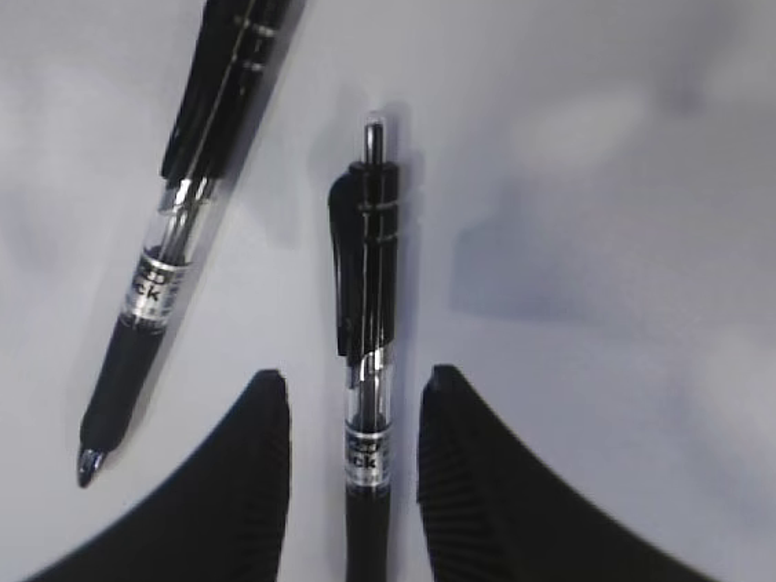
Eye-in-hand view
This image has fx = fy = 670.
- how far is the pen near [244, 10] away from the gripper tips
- Something like 3.1 inches.
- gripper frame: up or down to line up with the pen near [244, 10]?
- It's up in the gripper's frame.
